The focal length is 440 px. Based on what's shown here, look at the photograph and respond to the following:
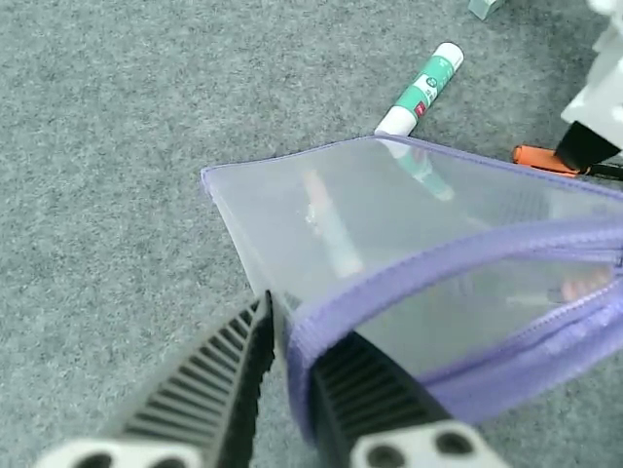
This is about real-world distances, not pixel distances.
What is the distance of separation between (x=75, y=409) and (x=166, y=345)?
0.212 feet

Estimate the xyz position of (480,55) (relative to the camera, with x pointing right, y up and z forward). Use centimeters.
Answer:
(12.2, 12.8, 31.6)

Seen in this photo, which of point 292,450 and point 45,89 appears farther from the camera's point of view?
point 45,89

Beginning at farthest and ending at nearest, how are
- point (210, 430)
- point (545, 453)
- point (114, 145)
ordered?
point (114, 145)
point (545, 453)
point (210, 430)

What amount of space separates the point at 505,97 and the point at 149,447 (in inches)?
12.34

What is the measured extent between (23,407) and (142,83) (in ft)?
0.744

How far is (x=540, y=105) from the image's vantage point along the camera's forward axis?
0.305 metres

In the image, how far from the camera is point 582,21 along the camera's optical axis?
32.0 centimetres

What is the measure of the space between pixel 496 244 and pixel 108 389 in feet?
0.824

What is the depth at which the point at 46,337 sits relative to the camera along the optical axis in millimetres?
277

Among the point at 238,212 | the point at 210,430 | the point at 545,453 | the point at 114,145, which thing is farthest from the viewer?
the point at 114,145

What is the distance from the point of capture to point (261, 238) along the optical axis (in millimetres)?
179

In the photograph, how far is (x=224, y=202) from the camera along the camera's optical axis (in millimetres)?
229

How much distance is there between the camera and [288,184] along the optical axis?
0.777 feet

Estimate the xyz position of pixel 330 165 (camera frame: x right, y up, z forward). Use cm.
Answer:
(1.2, 4.0, 25.6)

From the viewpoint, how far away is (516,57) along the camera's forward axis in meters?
0.315

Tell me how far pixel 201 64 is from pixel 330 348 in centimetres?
27.9

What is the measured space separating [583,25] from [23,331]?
0.437 meters

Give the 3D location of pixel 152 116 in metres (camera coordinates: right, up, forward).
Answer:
(-0.112, 0.083, 0.313)

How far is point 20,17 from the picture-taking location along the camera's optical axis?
0.340 m

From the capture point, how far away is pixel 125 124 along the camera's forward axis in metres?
0.312

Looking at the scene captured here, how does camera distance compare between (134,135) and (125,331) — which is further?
(134,135)

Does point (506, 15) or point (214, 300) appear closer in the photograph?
point (214, 300)
